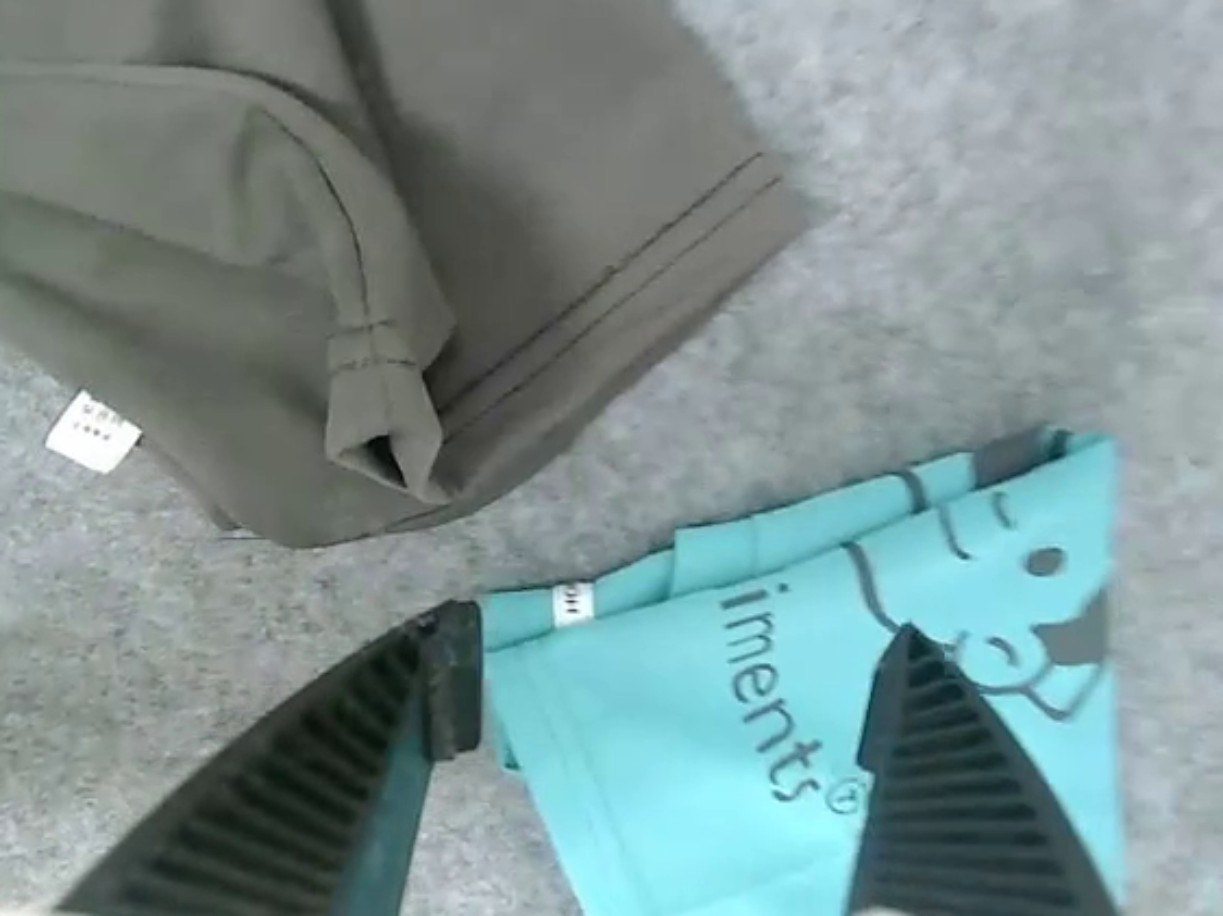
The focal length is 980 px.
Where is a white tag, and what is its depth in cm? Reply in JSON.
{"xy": [94, 434], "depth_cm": 22.8}
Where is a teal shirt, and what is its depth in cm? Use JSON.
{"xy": [658, 821], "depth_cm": 25.8}
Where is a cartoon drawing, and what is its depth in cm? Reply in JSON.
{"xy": [984, 603], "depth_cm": 25.6}
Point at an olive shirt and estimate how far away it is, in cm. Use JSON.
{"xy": [159, 190], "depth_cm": 21.1}
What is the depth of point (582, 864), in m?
0.258
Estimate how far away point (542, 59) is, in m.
0.213
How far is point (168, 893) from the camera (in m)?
0.081
